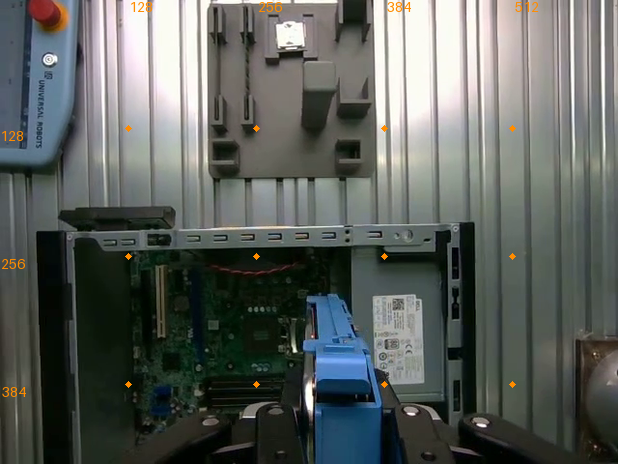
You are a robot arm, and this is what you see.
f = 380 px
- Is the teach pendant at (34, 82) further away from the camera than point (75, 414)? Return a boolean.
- true
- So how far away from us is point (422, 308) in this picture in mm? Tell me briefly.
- 326 mm or so.
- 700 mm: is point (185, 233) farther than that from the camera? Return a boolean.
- false
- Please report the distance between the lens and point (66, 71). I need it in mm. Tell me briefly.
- I'd say 439 mm.
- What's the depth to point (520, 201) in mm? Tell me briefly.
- Roughly 485 mm from the viewpoint.
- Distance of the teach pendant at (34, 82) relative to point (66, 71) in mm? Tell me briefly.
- ~39 mm
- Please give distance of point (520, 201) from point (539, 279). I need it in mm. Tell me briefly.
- It comes to 103 mm.
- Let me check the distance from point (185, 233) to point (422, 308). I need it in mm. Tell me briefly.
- It comes to 207 mm.
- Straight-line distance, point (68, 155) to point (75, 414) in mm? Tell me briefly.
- They're about 315 mm apart.
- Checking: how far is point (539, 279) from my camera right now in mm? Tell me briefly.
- The depth is 486 mm.
